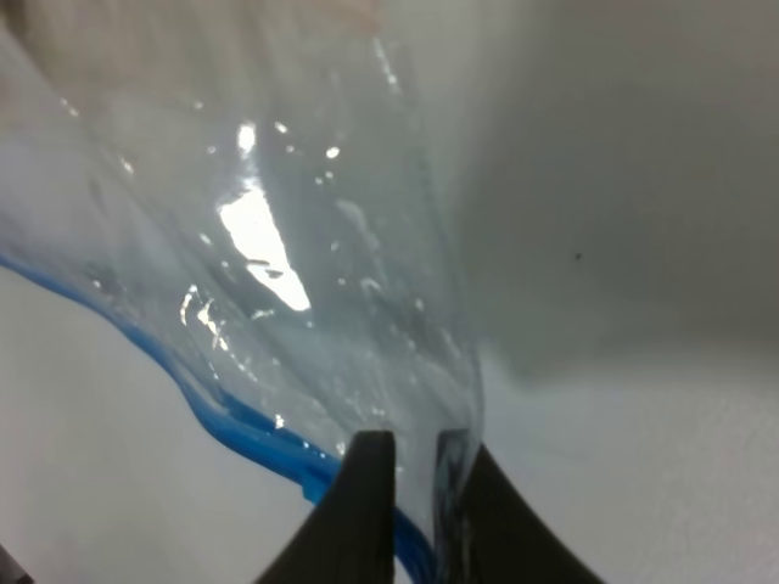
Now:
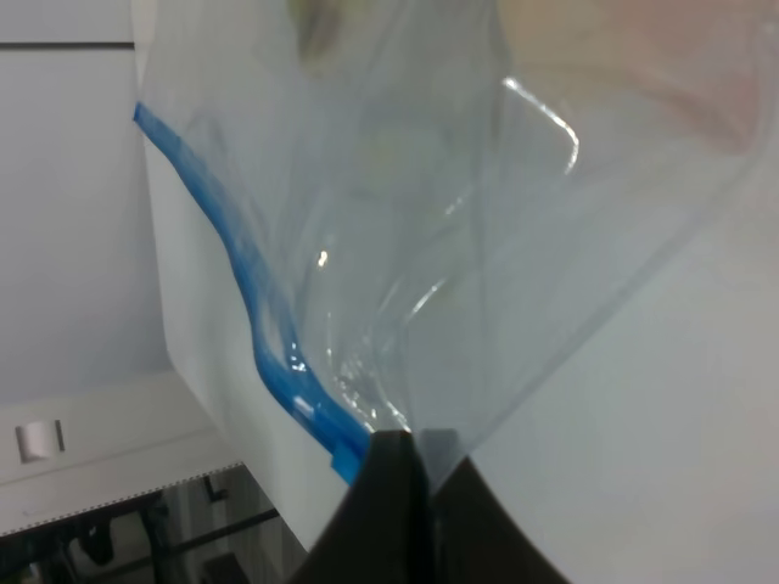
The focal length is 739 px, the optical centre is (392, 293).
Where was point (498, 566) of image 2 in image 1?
on the gripper
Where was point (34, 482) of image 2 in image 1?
out of view
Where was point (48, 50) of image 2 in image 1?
out of view
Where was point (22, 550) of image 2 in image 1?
out of view
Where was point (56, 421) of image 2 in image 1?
out of view
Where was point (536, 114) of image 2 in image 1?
out of view
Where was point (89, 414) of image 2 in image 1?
out of view
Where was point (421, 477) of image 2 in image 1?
on the gripper
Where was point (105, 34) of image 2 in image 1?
out of view
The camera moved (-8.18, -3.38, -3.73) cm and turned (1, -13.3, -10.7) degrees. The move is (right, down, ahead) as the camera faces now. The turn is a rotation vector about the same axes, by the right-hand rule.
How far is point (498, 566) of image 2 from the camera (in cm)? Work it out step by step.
Match in image 1: it moves with the camera, so can't triangulate
Depth by eye ≈ 8.0 cm
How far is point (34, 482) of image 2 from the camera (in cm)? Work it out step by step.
Match in image 1: out of view, so can't triangulate
Depth by eye ≈ 128.1 cm
